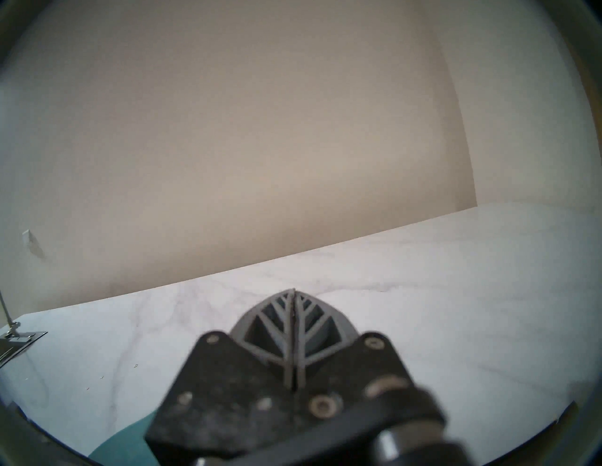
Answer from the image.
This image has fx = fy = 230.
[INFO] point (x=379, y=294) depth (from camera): 15.4 inches
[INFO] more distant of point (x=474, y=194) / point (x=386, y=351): point (x=474, y=194)
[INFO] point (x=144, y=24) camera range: 28.7 inches
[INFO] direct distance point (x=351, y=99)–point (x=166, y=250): 37.3 inches
